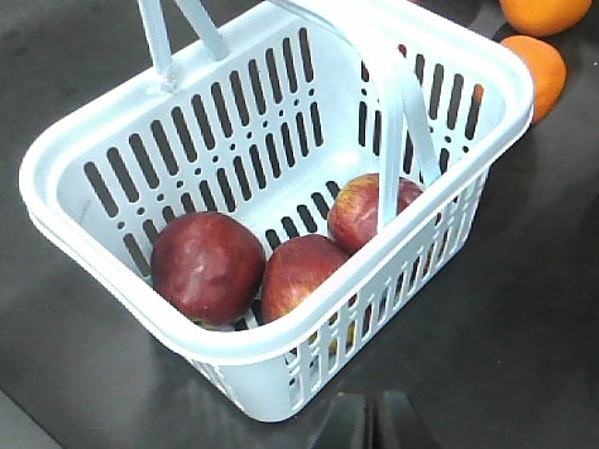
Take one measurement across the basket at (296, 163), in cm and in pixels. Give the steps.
True size ≈ 22.9 cm
Edges: (145, 35), (431, 277)
Size in pixels = sqrt((431 - 145)^2 + (277 - 35)^2) = 375 px
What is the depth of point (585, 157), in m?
0.539
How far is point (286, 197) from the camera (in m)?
0.516
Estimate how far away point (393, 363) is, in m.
0.422
